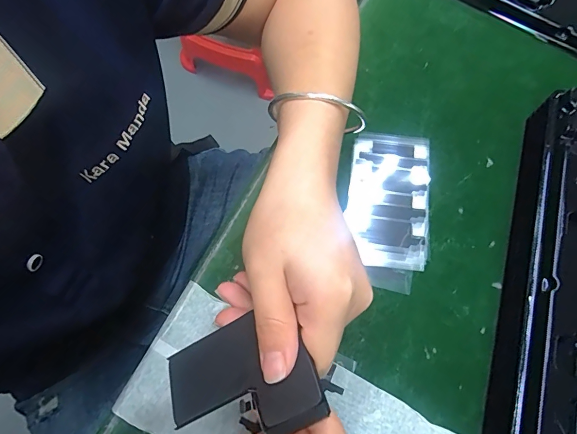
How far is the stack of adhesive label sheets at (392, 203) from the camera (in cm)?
28.2
